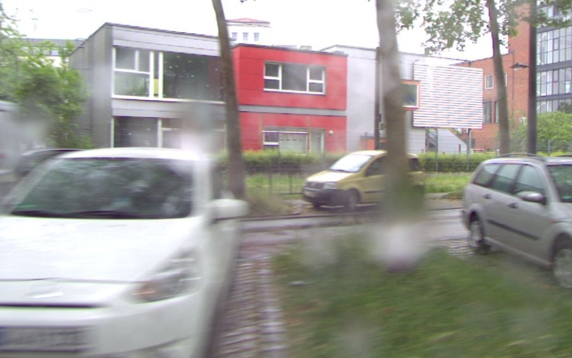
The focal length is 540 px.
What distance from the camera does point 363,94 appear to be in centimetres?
3335

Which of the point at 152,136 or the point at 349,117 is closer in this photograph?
the point at 349,117

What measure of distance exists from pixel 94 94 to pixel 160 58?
397cm

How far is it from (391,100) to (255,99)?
24.3m

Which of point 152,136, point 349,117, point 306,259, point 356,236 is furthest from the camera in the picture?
point 152,136

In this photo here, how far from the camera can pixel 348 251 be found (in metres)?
6.83

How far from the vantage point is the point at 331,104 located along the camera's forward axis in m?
31.9

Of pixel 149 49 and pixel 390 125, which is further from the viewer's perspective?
pixel 149 49

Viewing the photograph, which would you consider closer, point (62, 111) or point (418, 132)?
point (62, 111)

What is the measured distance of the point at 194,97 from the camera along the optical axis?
98.2 ft

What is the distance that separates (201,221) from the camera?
12.9 feet

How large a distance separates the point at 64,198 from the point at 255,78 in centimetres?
2553

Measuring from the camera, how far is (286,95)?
30.4 m

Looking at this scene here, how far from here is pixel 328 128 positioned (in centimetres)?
3180

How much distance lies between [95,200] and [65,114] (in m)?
16.8

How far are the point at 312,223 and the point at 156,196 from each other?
7129 millimetres

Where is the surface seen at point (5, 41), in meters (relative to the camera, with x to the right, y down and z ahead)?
(-18.75, -8.80, 35.36)

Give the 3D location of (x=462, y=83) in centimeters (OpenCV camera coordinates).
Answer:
(1195, -621, 3650)

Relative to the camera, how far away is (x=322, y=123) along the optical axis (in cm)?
3161

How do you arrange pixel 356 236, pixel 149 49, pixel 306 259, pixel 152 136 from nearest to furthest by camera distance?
pixel 306 259 < pixel 356 236 < pixel 149 49 < pixel 152 136

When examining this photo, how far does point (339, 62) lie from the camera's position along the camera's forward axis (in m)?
32.0

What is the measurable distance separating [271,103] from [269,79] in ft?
4.36

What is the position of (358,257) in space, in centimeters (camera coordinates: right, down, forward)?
(91, 94, 682)
